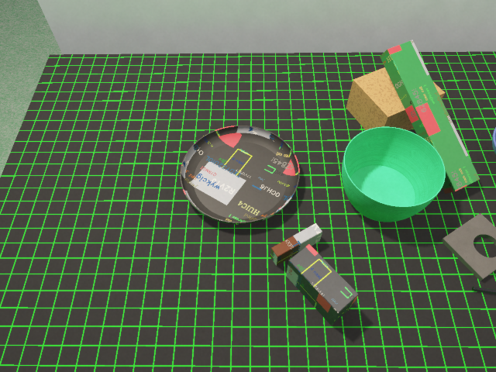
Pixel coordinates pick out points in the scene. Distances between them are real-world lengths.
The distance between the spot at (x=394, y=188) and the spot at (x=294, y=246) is 21cm.
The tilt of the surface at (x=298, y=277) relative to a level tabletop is 89 degrees.
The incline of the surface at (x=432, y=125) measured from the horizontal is 27 degrees.
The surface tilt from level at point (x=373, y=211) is 80 degrees.
